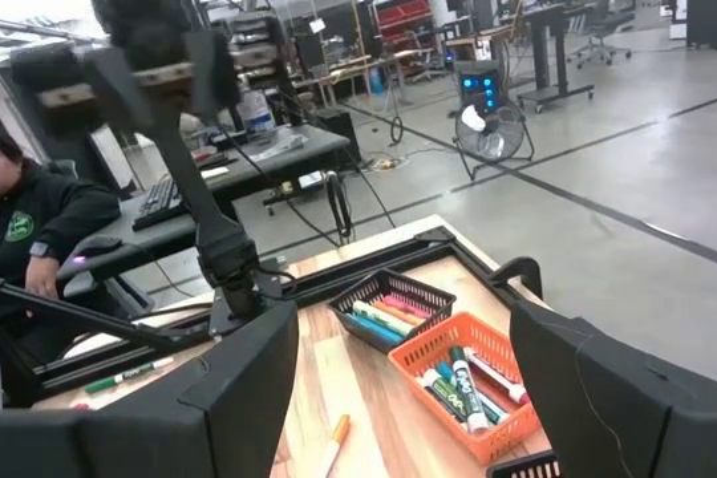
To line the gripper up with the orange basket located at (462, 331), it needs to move 10.9 cm right.
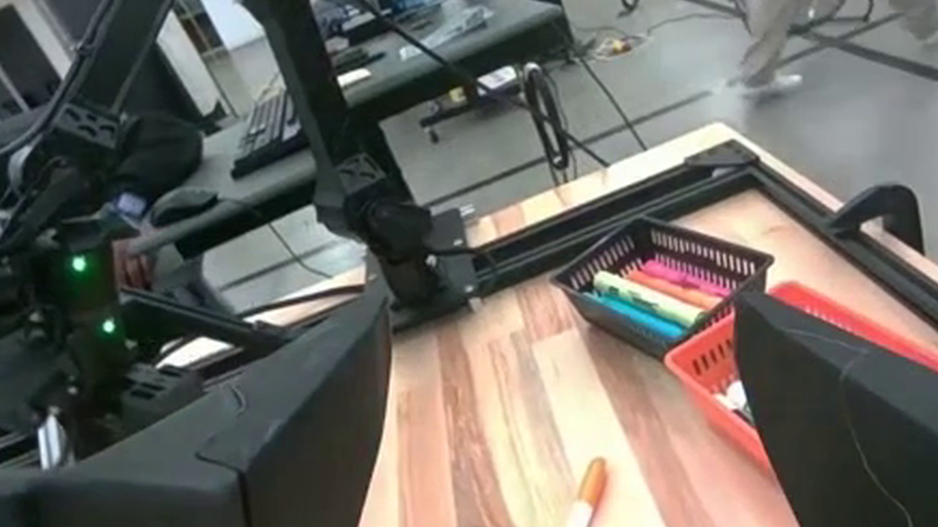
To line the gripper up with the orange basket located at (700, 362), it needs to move 12.9 cm right.
